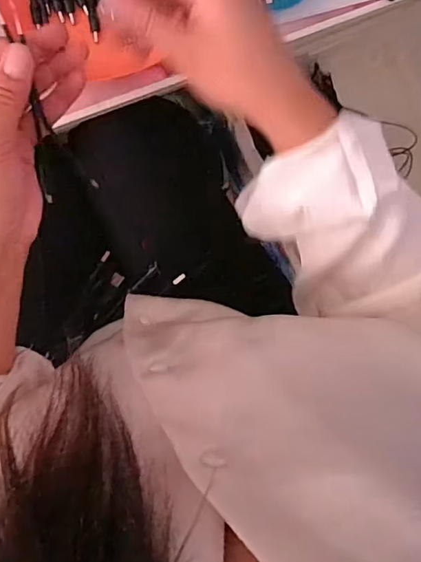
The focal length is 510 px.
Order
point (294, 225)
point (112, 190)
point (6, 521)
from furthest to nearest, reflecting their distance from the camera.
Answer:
point (112, 190), point (294, 225), point (6, 521)

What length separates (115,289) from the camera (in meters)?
0.489

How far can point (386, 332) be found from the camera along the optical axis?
12.54 inches

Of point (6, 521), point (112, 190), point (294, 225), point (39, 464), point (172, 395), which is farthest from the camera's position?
point (112, 190)

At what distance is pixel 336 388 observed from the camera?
27.8 centimetres

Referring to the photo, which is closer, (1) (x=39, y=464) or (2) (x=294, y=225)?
(1) (x=39, y=464)

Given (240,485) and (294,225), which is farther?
(294,225)

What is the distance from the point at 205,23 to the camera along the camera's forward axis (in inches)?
10.31

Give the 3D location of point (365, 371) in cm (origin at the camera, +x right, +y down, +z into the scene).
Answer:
(8.1, 4.4, 28.5)

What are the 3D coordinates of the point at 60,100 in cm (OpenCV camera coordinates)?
(-9.2, -11.0, 28.8)

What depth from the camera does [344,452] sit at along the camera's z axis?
243 mm

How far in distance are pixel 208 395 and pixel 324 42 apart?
703 millimetres

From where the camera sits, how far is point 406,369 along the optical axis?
0.927 ft

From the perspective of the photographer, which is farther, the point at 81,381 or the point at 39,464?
the point at 81,381

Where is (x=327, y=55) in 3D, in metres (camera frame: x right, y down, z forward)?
(0.226, -0.437, 0.927)

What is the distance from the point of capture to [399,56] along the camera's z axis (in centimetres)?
89.3

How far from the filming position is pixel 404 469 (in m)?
0.230

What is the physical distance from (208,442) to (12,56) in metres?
0.220

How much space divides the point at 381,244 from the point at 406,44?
70.8 cm

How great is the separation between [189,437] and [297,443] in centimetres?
5.2

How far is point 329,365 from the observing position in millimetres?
294
